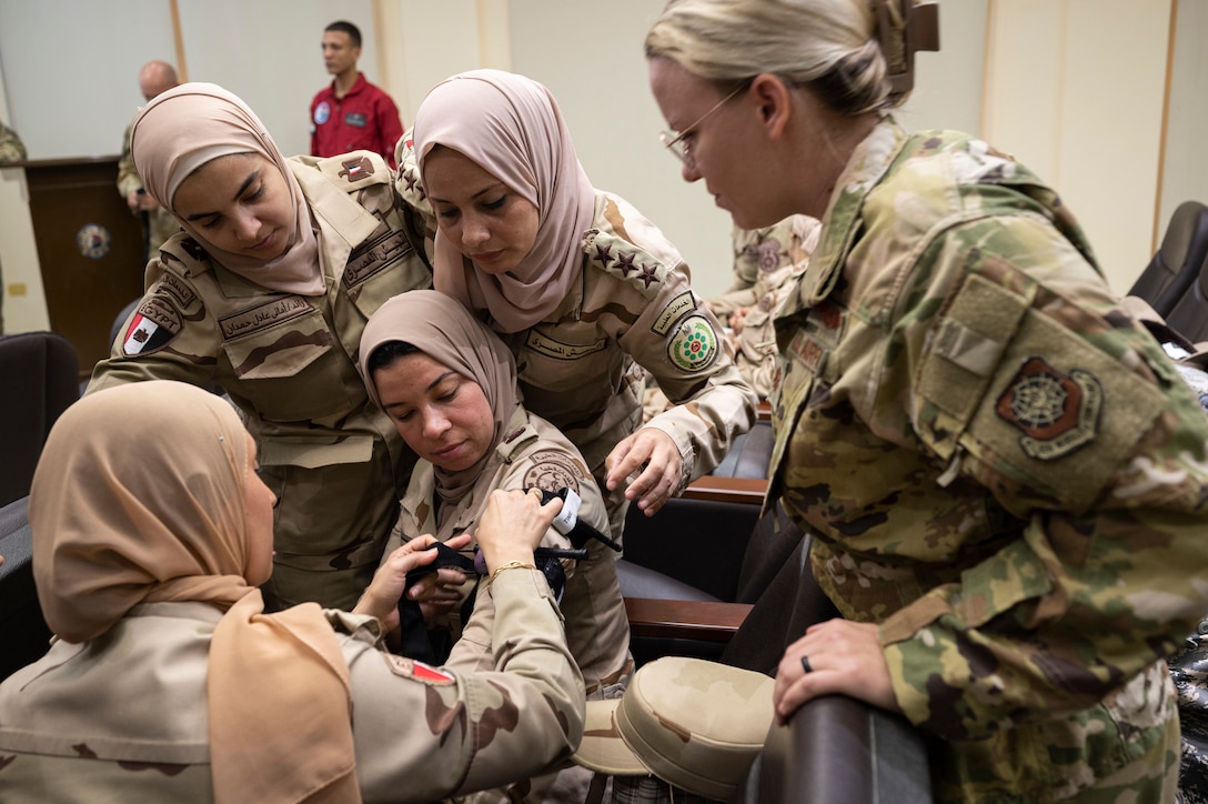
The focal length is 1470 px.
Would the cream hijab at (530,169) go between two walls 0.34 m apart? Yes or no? yes
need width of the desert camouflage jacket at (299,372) 0.54 m
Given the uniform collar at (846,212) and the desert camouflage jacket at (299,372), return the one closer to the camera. the uniform collar
